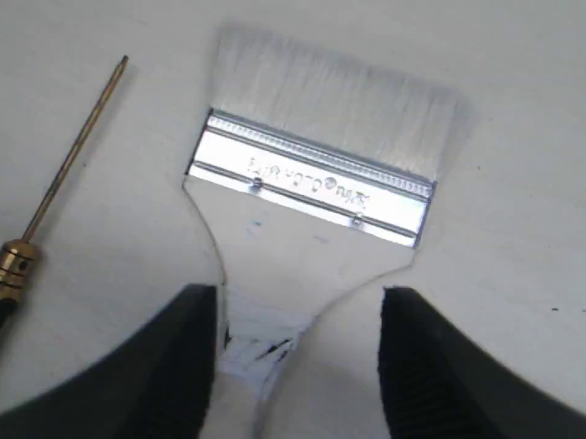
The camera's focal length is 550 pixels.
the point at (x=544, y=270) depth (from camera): 9 in.
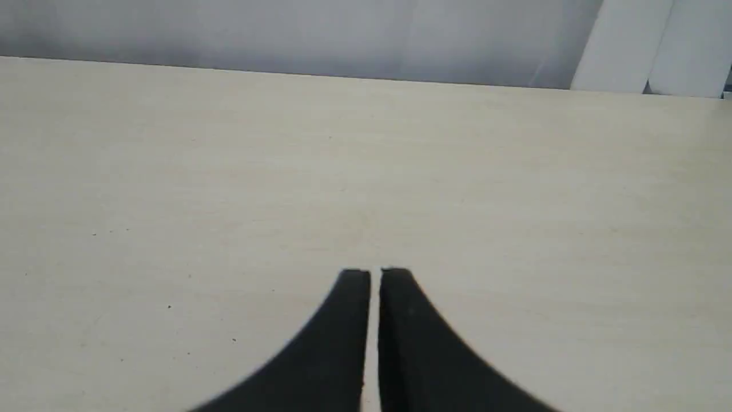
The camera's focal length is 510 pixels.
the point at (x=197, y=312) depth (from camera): 13 in.
